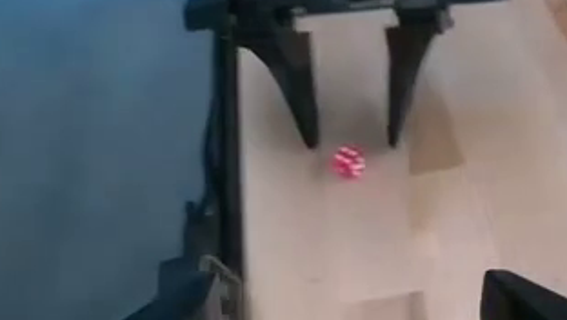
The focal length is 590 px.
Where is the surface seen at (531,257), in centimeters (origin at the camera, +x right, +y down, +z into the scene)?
(12.5, 4.9, 28.8)

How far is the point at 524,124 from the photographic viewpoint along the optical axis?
33.4cm

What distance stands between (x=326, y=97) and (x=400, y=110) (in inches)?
2.88

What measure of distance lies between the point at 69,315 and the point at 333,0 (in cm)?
124.1

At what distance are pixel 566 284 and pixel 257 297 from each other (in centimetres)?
15.9

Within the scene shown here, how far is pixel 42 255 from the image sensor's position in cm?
148.9

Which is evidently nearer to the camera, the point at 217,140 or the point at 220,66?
the point at 217,140

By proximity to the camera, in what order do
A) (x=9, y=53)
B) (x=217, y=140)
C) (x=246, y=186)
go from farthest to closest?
(x=9, y=53) > (x=217, y=140) > (x=246, y=186)

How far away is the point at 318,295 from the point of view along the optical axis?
312mm

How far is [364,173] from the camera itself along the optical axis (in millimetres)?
348

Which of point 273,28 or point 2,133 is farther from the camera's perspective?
point 2,133

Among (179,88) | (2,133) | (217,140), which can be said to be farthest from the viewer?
(2,133)

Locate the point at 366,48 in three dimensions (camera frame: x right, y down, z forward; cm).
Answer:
(5.7, -7.7, 40.8)

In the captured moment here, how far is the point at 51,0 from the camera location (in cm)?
219.7

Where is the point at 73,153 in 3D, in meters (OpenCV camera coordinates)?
(-0.588, -0.017, 1.675)

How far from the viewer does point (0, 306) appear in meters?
1.436

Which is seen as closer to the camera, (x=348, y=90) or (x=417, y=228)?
(x=417, y=228)

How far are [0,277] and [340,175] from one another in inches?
54.76

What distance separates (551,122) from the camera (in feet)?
1.080

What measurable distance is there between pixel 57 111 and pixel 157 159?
454mm

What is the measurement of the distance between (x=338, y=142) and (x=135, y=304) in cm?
107.3

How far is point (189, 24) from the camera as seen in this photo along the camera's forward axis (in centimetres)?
35.2

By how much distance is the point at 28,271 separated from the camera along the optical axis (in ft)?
4.836
